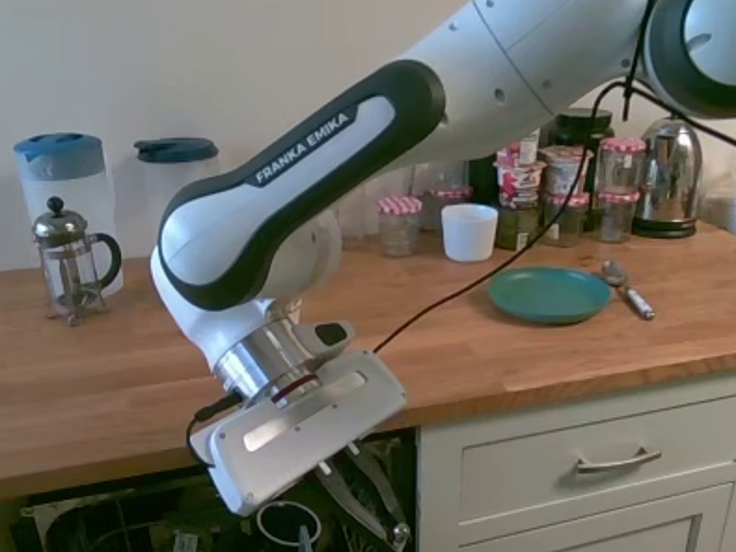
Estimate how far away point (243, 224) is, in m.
0.548
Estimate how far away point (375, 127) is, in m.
0.527
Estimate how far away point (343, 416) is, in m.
0.676
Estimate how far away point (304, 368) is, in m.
0.672
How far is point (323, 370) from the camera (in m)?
0.688
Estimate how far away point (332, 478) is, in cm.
64.7
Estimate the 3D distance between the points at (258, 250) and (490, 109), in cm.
20.1
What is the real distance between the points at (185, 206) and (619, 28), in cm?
34.0
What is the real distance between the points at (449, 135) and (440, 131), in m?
0.010
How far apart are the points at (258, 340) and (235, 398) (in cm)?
5.5
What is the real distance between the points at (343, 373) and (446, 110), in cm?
27.9
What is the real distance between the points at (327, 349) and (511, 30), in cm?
32.0
